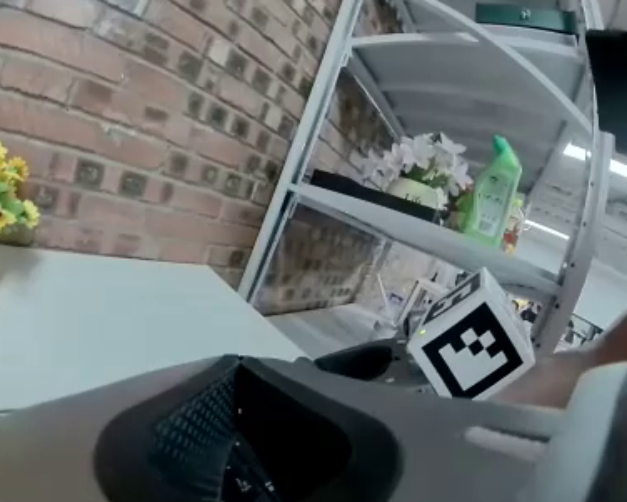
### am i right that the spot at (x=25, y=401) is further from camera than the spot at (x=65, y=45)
No

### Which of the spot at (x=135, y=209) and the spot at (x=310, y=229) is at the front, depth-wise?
The spot at (x=135, y=209)

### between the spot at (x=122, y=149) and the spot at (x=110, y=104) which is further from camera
The spot at (x=122, y=149)

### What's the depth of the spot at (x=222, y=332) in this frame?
347 mm

